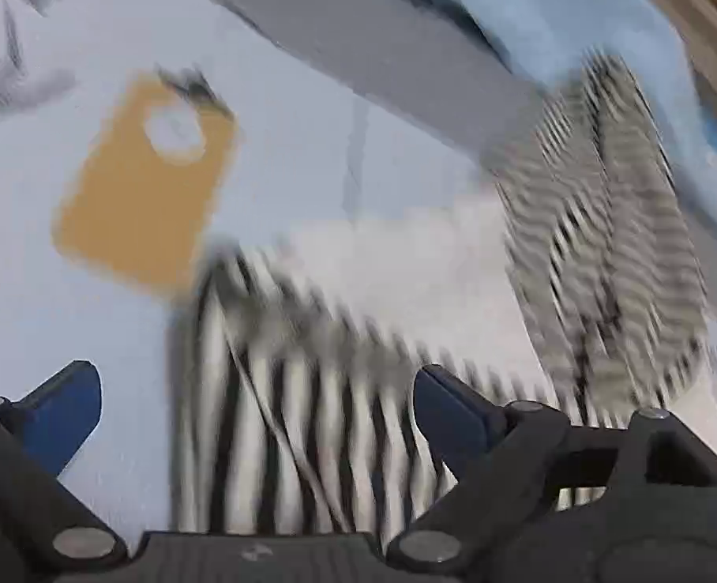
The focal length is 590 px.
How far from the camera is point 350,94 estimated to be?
0.35 m

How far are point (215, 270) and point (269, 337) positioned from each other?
0.03 meters

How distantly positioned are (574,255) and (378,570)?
348 mm

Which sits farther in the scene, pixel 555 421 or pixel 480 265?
pixel 480 265

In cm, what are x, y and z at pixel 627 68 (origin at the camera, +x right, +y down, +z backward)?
(28.5, -21.7, -52.9)

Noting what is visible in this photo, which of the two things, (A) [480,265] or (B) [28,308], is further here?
(A) [480,265]

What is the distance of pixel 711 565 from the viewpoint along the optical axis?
55 mm

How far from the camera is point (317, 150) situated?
0.31 meters

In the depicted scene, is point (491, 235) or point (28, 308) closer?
point (28, 308)

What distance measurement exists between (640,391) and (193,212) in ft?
1.00

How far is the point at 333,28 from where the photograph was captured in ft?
1.25

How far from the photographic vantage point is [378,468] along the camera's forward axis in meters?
0.22

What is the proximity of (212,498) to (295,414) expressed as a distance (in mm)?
42

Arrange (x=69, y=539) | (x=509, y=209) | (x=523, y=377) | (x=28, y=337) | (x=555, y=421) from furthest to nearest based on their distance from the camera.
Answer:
(x=509, y=209)
(x=523, y=377)
(x=28, y=337)
(x=555, y=421)
(x=69, y=539)

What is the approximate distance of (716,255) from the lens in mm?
615

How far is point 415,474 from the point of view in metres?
0.23

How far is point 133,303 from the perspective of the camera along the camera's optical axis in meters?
0.22

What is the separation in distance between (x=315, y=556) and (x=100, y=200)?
0.20 m

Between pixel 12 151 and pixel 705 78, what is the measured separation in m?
1.34

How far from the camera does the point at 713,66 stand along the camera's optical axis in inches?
43.01

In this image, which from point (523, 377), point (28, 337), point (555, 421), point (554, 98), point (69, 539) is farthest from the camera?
point (554, 98)

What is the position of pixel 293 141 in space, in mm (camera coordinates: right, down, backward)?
(-34, -80, -306)

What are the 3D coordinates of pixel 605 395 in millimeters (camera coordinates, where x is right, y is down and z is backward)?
(150, 65, -331)
